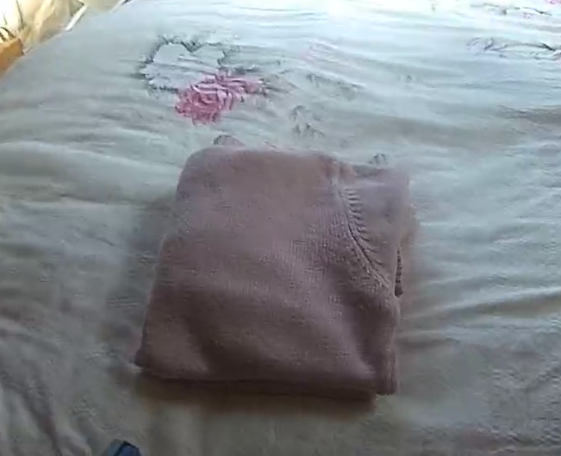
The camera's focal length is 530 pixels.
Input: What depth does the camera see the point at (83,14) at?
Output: 2.418 meters
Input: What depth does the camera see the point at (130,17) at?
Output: 0.967 meters
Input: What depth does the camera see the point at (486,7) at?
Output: 0.984 meters
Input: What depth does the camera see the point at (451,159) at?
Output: 0.601 meters
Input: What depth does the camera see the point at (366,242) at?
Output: 0.455 meters
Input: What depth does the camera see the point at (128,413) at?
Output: 0.417 meters
